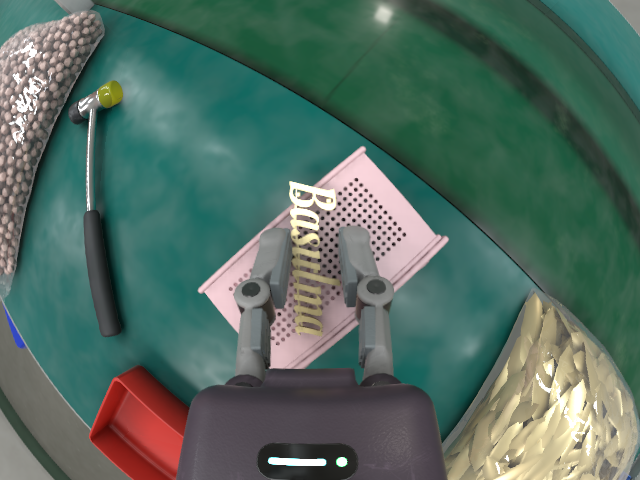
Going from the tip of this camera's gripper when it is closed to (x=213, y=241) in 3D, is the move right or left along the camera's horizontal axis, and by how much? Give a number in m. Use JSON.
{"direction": "left", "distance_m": 0.084}

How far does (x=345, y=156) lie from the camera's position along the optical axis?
0.724 ft

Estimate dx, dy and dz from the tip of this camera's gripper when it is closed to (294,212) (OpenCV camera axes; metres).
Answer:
(-0.010, -0.020, 0.010)

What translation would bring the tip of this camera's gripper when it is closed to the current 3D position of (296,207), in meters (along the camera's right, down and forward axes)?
(-0.009, -0.022, 0.011)

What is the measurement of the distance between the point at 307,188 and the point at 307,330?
0.067 metres

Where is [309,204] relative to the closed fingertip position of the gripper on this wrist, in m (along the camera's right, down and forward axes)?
(-0.003, -0.023, 0.010)

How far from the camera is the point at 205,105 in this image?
0.226m

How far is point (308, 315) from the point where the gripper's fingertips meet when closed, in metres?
0.033

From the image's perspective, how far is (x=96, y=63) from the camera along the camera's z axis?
0.767 ft

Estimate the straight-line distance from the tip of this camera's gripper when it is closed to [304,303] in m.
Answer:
0.028

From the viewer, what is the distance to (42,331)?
218mm

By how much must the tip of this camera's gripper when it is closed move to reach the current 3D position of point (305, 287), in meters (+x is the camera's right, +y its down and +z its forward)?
(-0.004, 0.015, 0.009)

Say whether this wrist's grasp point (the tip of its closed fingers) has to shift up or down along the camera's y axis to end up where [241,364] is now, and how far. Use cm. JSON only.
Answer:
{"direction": "down", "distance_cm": 3.0}

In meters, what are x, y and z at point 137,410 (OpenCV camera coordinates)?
(-0.186, 0.174, 0.210)

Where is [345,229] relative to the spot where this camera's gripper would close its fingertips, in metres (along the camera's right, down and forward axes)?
(0.013, -0.012, 0.000)

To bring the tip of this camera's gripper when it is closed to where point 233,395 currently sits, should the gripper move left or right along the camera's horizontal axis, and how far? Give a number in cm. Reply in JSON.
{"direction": "left", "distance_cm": 1.7}

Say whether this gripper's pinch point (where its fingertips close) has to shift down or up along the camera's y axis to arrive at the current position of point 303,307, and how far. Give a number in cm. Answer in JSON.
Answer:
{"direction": "down", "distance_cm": 2.4}

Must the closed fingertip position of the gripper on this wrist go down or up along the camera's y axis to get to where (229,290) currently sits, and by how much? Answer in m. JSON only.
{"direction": "down", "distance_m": 0.018}
